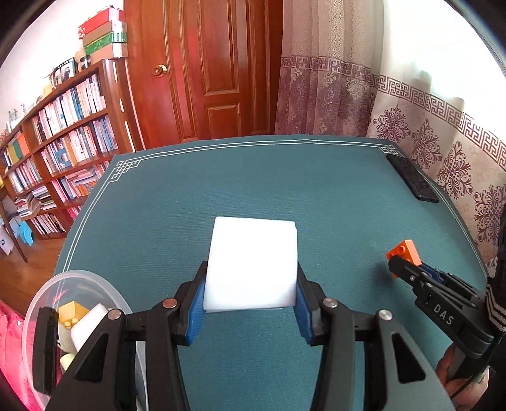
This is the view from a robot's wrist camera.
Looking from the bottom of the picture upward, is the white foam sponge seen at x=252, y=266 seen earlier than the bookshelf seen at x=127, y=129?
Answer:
yes
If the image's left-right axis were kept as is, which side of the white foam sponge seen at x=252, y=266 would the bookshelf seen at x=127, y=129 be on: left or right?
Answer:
left
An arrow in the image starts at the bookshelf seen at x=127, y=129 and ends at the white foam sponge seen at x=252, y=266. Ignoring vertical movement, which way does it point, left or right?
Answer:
right
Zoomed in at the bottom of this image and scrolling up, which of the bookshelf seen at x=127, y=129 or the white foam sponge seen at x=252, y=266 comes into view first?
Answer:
the white foam sponge
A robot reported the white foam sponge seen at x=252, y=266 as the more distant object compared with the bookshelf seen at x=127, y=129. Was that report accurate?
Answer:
no
